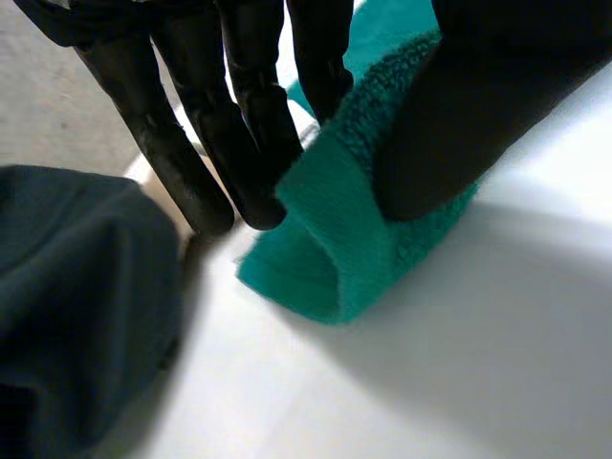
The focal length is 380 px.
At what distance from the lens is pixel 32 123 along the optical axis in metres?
0.506

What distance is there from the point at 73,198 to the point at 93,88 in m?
0.430

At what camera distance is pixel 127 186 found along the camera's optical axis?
0.212 m

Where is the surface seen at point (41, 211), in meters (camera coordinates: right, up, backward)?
(-0.136, 0.011, -0.191)

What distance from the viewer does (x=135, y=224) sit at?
7.10 inches

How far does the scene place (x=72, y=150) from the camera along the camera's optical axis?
0.540 m

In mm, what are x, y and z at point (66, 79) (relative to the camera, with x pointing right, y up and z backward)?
(-333, 212, -514)

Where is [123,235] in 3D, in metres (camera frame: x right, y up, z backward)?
(-0.083, -0.001, -0.170)

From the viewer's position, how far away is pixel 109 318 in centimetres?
16.6

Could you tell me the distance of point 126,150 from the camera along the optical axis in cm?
58.3

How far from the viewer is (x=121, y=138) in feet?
1.881

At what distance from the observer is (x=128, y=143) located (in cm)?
58.1

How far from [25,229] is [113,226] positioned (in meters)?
0.057

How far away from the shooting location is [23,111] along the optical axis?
1.630 ft
